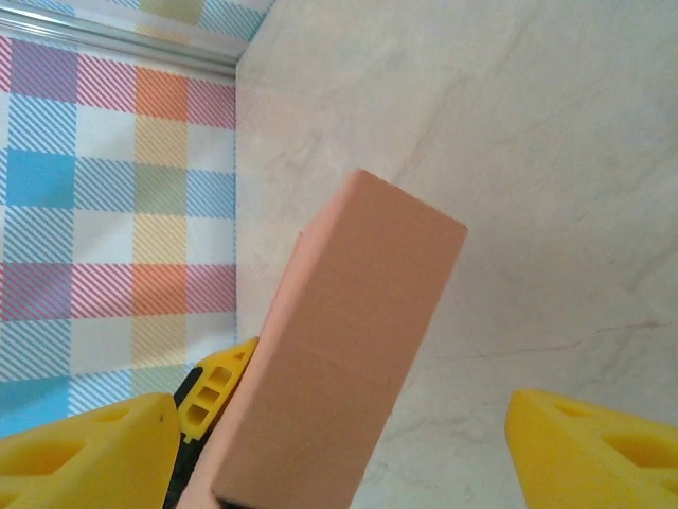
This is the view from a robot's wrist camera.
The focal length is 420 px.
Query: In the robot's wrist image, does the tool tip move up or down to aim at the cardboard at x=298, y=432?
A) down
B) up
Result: A) down
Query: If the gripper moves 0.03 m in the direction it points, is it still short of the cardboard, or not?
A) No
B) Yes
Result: A) No
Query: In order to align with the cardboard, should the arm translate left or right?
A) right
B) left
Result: B) left
